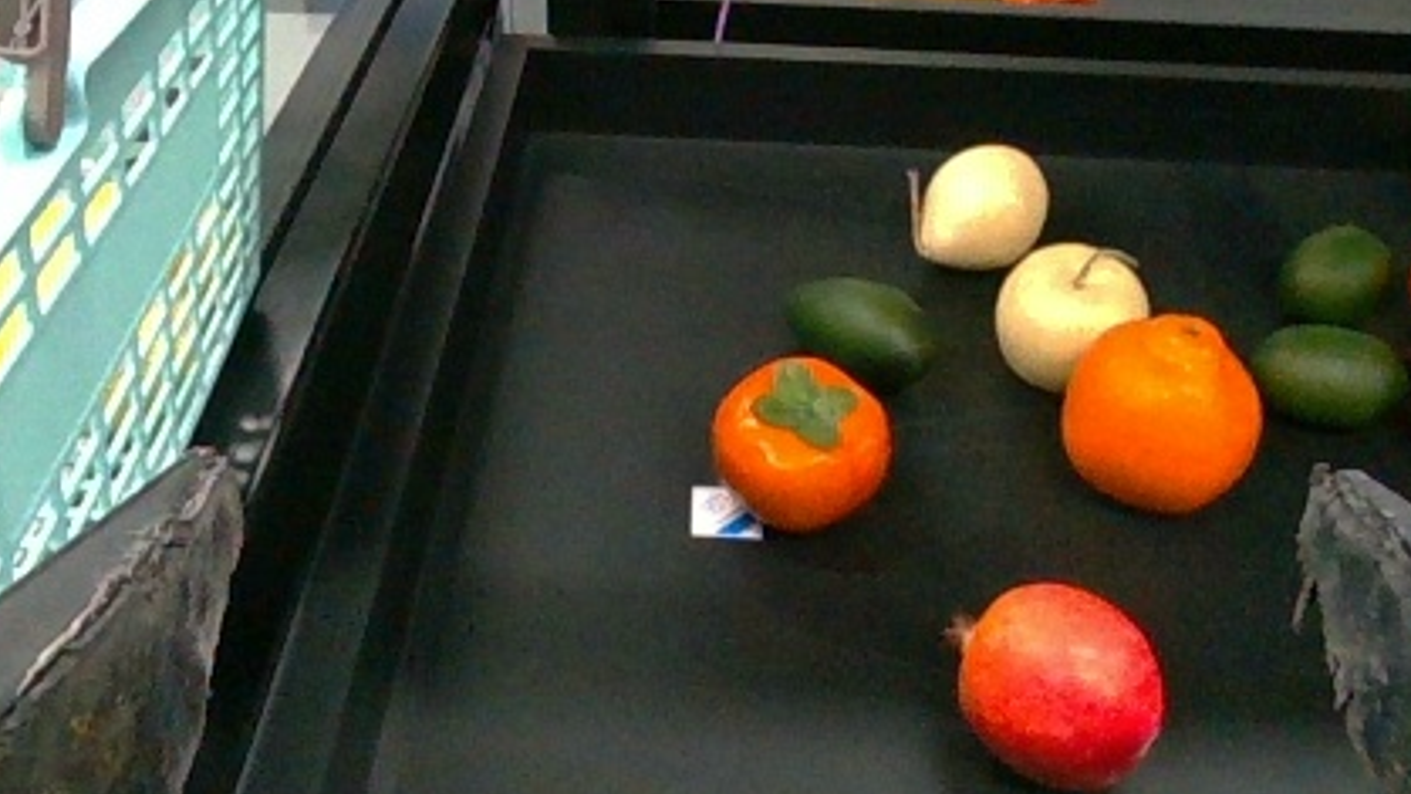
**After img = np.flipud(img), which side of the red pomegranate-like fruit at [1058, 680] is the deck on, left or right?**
left

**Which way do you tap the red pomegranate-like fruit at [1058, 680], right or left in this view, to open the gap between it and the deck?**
right

